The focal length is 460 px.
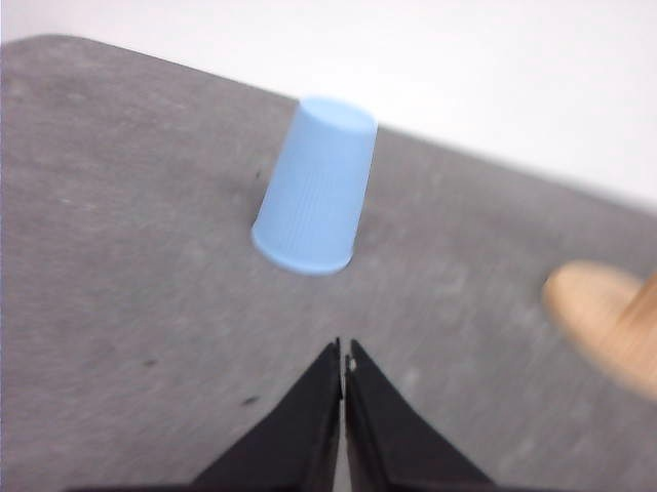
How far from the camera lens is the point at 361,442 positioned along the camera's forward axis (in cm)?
8.8

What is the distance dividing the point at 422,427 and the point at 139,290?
242 mm

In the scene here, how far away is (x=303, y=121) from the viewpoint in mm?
310

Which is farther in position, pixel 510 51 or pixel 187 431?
pixel 510 51

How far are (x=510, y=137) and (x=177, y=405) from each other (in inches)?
25.10

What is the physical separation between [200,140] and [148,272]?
0.716ft

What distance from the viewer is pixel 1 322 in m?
0.240

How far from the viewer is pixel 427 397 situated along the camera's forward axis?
275 millimetres

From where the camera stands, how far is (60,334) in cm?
24.3

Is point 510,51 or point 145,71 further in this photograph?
point 510,51

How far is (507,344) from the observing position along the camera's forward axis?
0.335 metres

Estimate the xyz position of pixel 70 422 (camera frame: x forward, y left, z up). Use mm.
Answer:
(206, 120, -78)

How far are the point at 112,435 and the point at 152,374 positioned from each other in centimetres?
3.7

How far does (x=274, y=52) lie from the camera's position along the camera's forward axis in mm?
667

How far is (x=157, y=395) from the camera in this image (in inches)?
9.03

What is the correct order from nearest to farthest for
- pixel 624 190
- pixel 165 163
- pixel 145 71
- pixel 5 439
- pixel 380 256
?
1. pixel 5 439
2. pixel 380 256
3. pixel 165 163
4. pixel 145 71
5. pixel 624 190

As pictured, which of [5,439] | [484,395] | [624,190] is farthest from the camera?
[624,190]

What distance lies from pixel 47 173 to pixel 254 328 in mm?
216

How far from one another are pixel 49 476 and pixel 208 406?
6.9cm

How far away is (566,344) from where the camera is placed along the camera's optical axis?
0.354m

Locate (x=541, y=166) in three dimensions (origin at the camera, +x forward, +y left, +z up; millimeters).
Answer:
(712, -303, 120)

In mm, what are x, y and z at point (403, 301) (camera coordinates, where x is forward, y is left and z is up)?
(345, -46, -42)

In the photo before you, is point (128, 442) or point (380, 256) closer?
point (128, 442)
